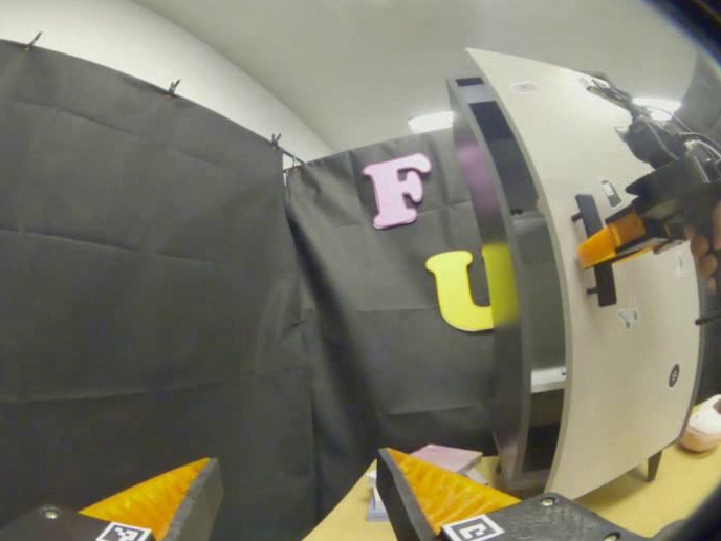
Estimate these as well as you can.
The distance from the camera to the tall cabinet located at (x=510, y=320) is 546 mm.
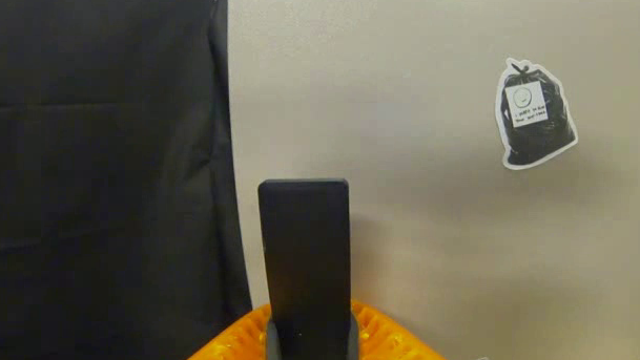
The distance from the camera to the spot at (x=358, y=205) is 157 mm.
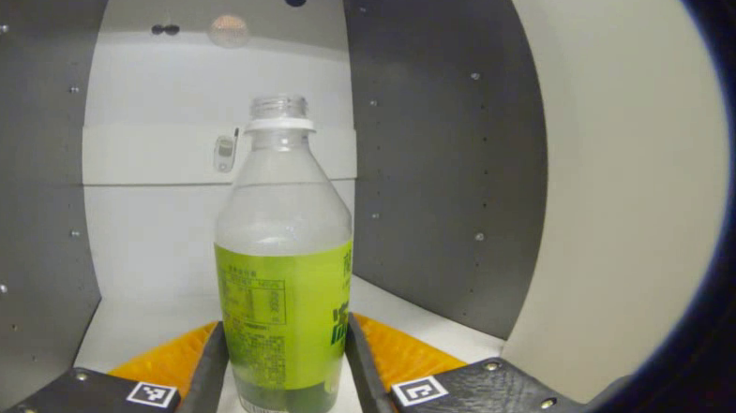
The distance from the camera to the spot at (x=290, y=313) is 102 mm.
